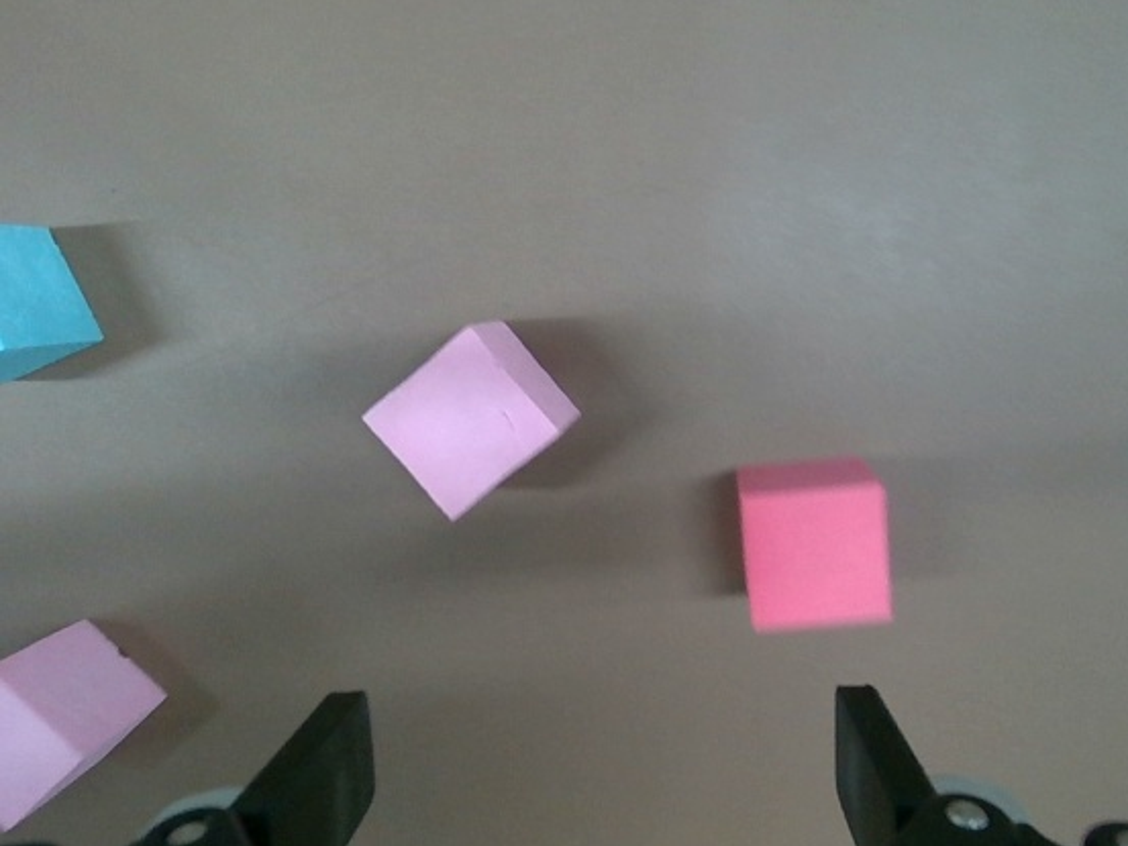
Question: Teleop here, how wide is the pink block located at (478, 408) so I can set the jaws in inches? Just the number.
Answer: 3.0

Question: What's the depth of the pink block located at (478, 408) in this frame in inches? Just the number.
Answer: 13.0

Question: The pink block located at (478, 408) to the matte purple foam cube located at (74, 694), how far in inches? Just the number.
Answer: 10.5

